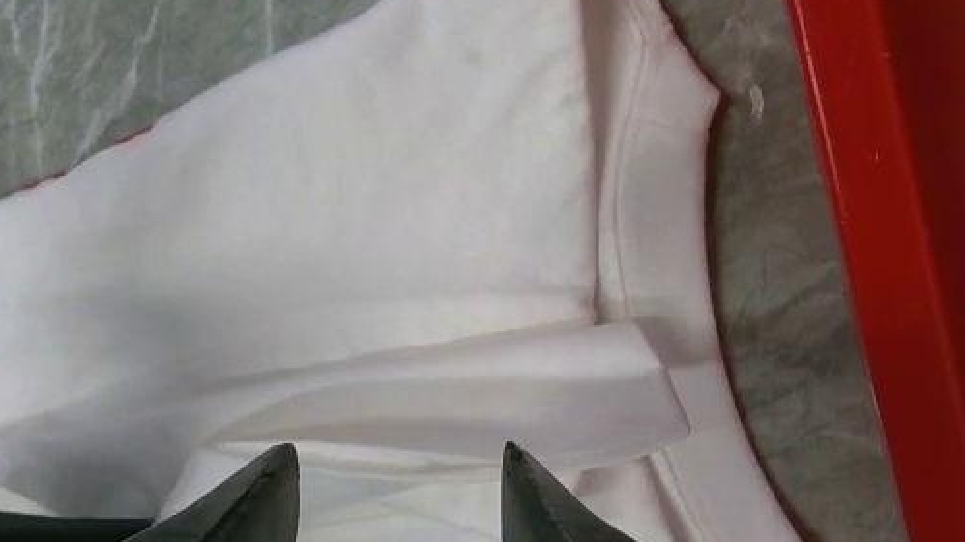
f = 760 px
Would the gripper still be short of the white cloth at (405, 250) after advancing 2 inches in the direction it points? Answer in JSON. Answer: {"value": true}
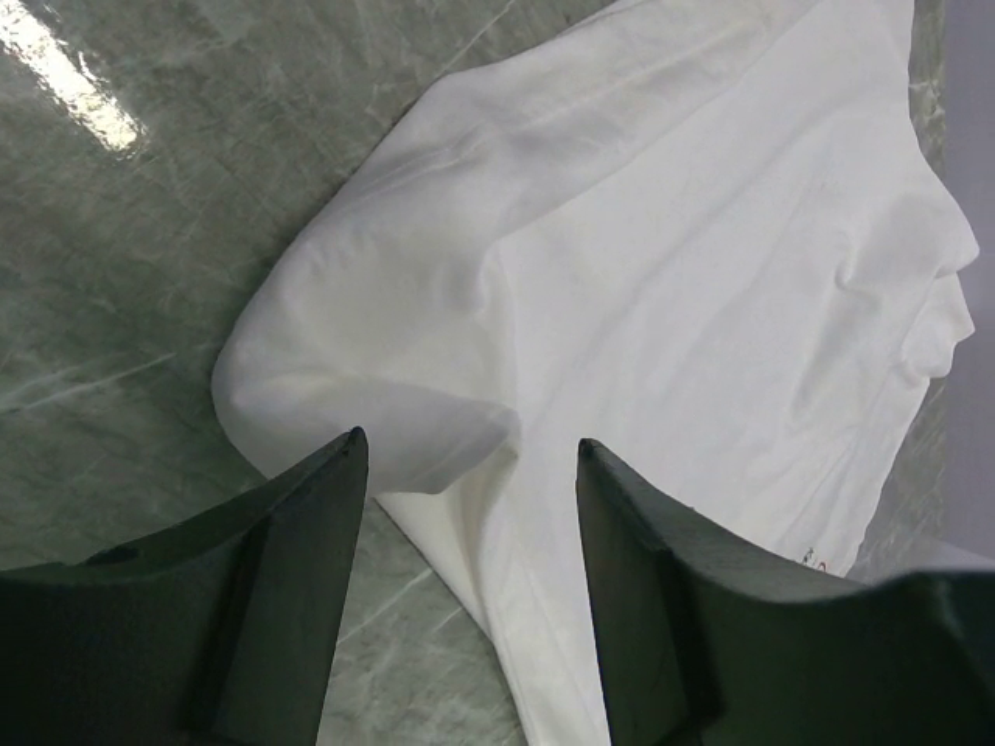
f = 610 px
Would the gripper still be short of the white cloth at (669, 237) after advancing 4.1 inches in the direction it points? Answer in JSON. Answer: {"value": true}
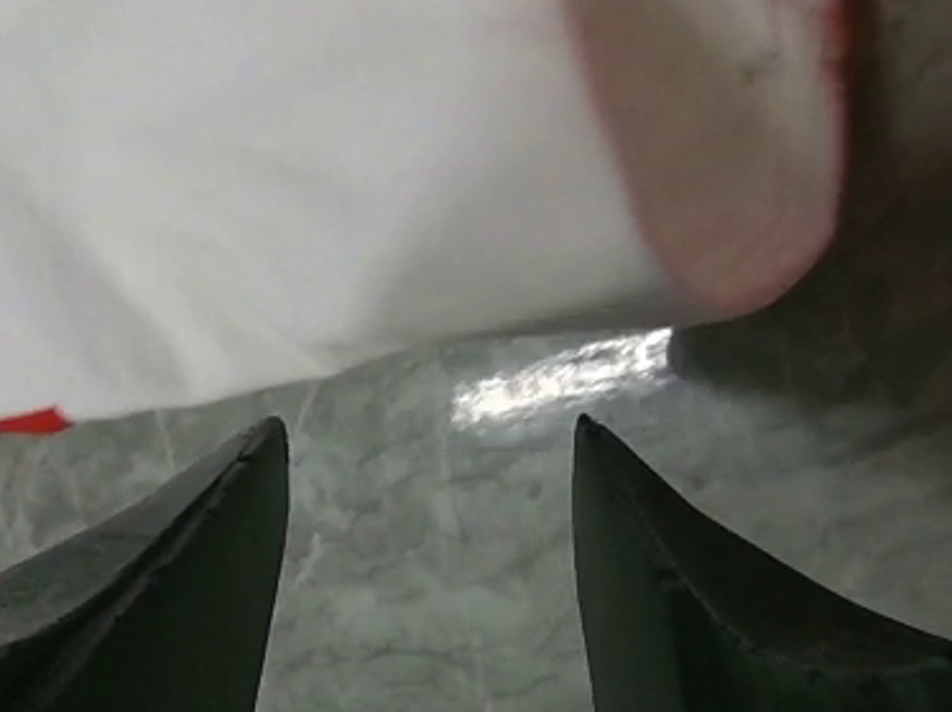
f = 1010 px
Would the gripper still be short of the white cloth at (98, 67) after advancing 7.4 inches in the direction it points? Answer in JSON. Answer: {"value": false}
